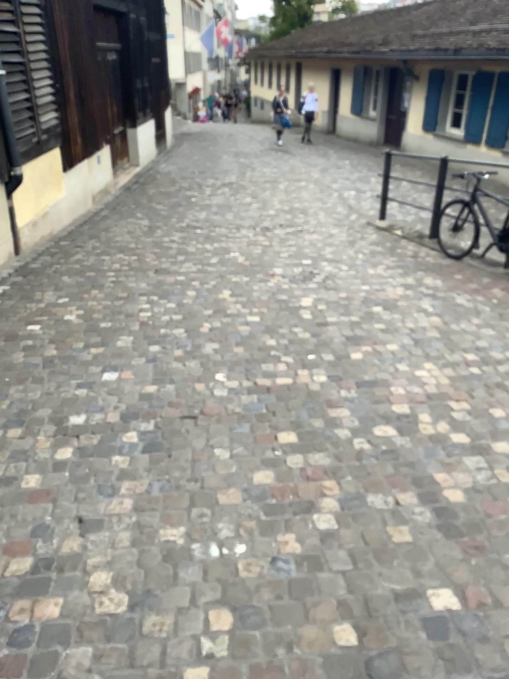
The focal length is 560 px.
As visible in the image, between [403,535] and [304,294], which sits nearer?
[403,535]

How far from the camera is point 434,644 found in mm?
1628

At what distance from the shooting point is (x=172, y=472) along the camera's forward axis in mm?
2455

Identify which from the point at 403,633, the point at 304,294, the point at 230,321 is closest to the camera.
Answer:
the point at 403,633

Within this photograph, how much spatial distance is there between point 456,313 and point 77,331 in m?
2.89

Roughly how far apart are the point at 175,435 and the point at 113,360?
100 centimetres

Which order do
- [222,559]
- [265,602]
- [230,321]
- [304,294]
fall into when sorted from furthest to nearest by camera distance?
1. [304,294]
2. [230,321]
3. [222,559]
4. [265,602]

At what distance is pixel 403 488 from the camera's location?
7.63ft

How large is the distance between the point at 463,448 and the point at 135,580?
5.21 feet

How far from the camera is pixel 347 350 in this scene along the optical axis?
3.72 metres

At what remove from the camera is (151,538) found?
6.77 feet

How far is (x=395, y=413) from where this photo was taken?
292 centimetres

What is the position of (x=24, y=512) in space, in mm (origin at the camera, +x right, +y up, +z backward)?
(-904, -708, -2201)

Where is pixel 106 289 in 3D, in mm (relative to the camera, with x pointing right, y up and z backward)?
(-1279, 373, -4848)

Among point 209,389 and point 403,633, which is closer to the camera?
point 403,633

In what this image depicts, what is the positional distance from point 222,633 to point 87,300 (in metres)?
3.42

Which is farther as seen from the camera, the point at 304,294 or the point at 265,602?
the point at 304,294

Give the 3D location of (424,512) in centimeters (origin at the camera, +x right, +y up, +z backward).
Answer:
(67, -70, -218)

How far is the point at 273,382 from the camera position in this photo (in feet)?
10.8

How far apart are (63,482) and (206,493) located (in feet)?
2.03

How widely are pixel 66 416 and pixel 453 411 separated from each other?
6.65ft

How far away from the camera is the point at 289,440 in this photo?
8.82ft

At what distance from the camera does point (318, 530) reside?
2096mm
